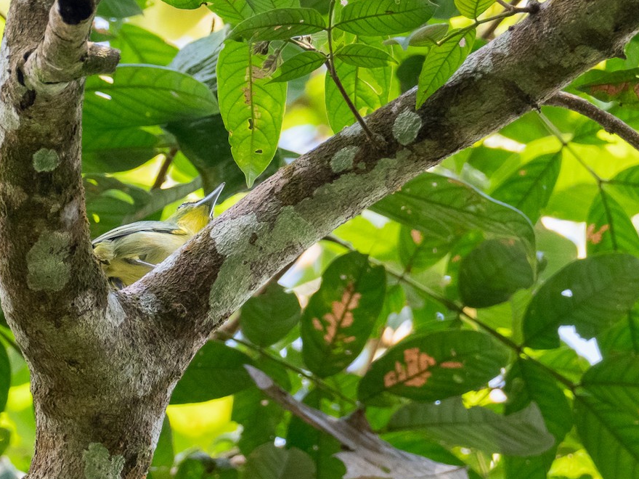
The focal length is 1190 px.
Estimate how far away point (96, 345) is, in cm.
68.0
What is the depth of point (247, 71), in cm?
76.5
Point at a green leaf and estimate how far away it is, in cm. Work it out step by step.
Location: (477, 427)
Endpoints: (391, 418), (554, 439)
Size in pixels = sqrt((554 - 391)^2 + (439 - 418)^2) = 164 px
Actual size ≈ 12.6 cm
Distance from the camera = focal length * actual size / size in pixels = 1190 * 12.6 / 164 = 91.4 cm
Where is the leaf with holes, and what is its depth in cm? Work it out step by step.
Location: (435, 366)
Endpoints: (360, 382), (507, 351)
Size in pixels = sqrt((507 - 360)^2 + (382 - 351)^2) = 150 px
Actual size ≈ 12.1 cm
Distance from the camera = focal length * actual size / size in pixels = 1190 * 12.1 / 150 = 96.0 cm
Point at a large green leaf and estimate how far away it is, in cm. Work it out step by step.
Location: (454, 210)
Endpoints: (377, 201), (533, 227)
Size in pixels = sqrt((533 - 377)^2 + (227 - 201)^2) = 158 px
Actual size ≈ 12.1 cm
Distance from the camera = focal length * actual size / size in pixels = 1190 * 12.1 / 158 = 91.1 cm
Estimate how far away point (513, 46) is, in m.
0.728
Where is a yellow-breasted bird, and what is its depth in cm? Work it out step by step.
Location: (150, 240)
Endpoints: (102, 266), (224, 186)
Size in pixels = sqrt((224 - 102)^2 + (266 - 186)^2) = 146 px
Actual size ≈ 11.3 cm
Distance from the camera = focal length * actual size / size in pixels = 1190 * 11.3 / 146 = 92.1 cm
